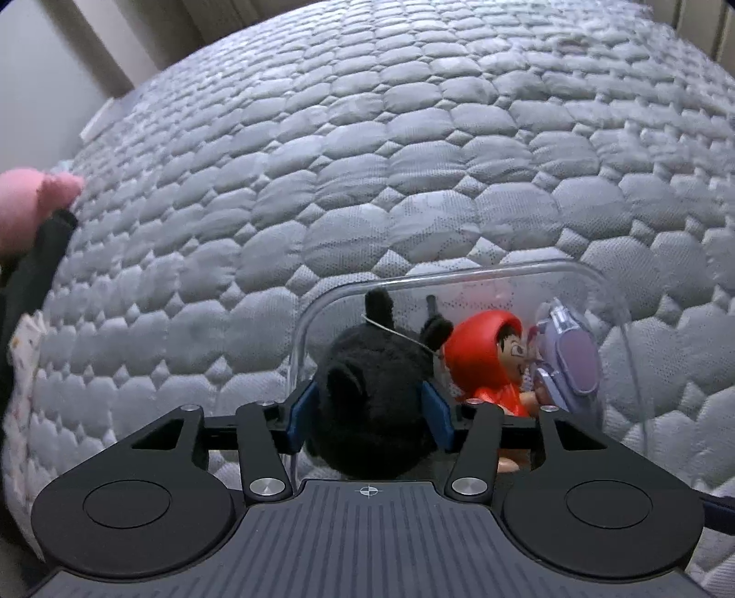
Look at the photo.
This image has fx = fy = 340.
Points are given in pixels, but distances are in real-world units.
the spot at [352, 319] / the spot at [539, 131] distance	26.3 cm
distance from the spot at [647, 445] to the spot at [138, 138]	92.3 cm
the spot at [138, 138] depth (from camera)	57.1 cm
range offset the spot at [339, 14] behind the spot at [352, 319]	36.2 cm
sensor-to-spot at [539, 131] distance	28.4 cm
